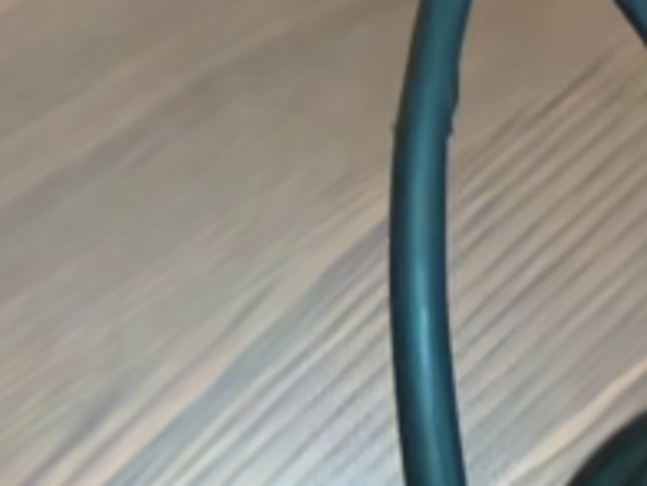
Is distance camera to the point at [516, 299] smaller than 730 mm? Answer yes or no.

Yes

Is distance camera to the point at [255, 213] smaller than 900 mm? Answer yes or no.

Yes

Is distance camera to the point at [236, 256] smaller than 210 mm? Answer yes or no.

No

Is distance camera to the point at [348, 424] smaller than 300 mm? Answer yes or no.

No

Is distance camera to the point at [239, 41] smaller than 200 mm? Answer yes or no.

No

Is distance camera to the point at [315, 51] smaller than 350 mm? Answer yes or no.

No

